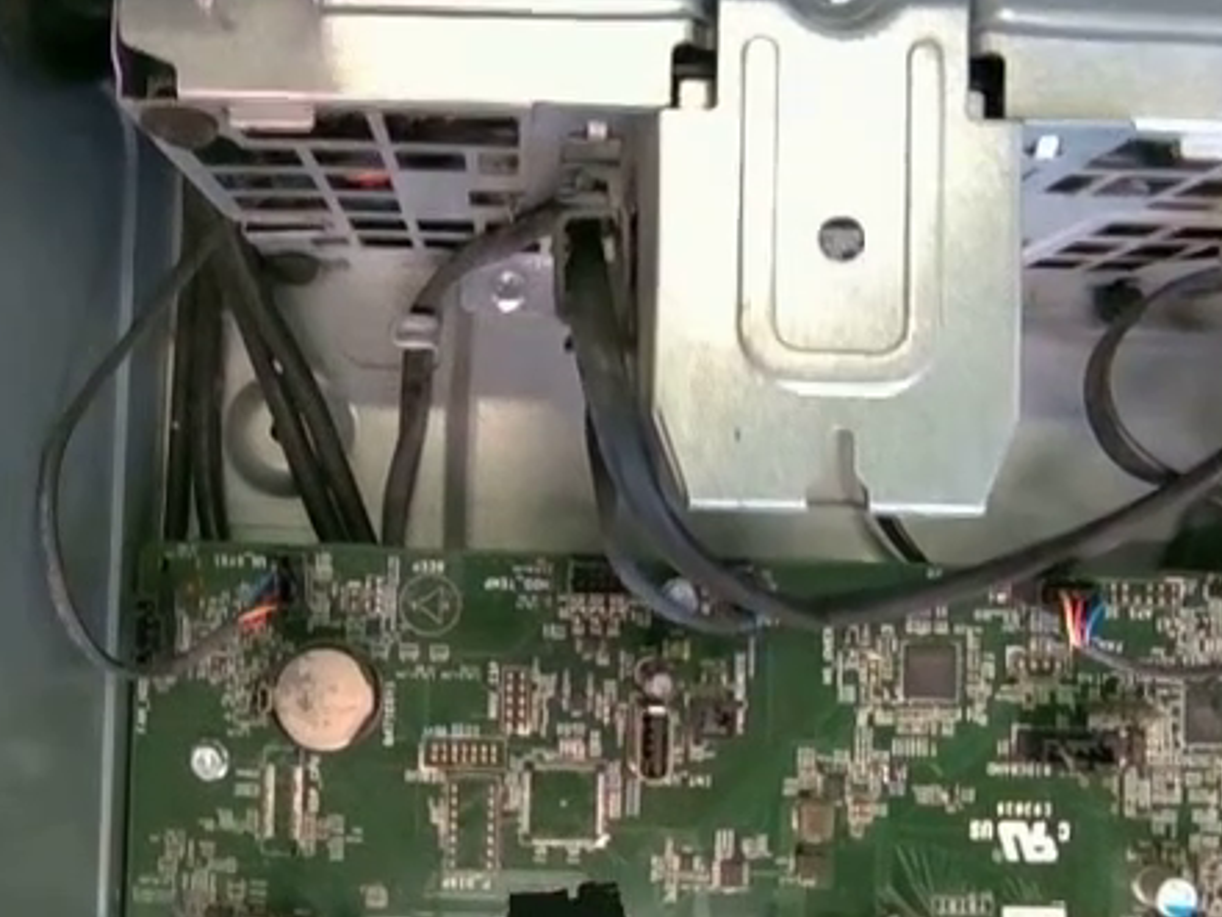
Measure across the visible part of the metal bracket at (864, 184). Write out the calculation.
Real size ~ 4.9 cm
Edge pixels: (644, 184), (1015, 184)
Size in pixels = 1015 - 644 = 371 px
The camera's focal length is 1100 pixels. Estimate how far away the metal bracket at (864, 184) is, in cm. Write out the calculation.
Distance from the camera = focal length * real size / size in pixels = 1100 * 4.9 / 371 = 14.5 cm
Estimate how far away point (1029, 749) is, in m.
0.221
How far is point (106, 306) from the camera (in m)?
0.209
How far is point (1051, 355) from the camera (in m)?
0.239
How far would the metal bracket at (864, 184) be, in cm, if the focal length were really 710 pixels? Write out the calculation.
Distance from the camera = focal length * real size / size in pixels = 710 * 4.9 / 371 = 9.4 cm
